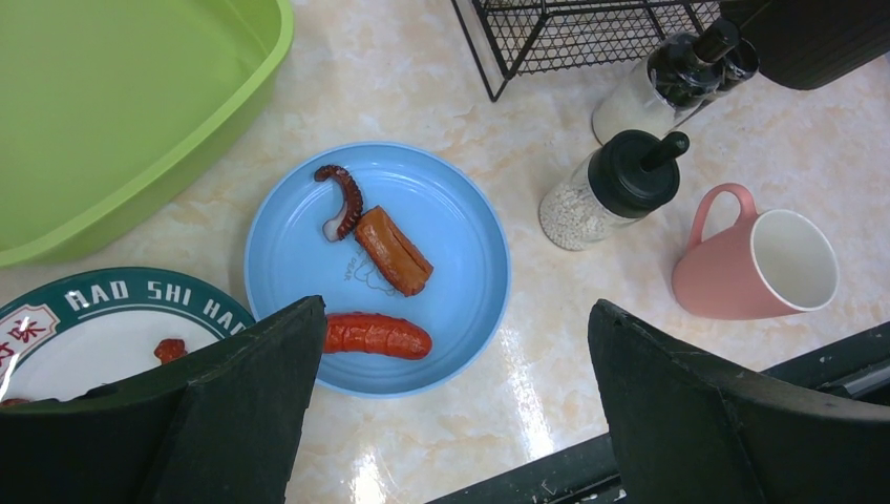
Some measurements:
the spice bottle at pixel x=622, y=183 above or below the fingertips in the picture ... Above
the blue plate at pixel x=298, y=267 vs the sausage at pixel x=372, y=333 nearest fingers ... The sausage
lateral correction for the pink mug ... Right by 22.3 cm
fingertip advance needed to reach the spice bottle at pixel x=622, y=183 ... 15.7 cm
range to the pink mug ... 33.2 cm
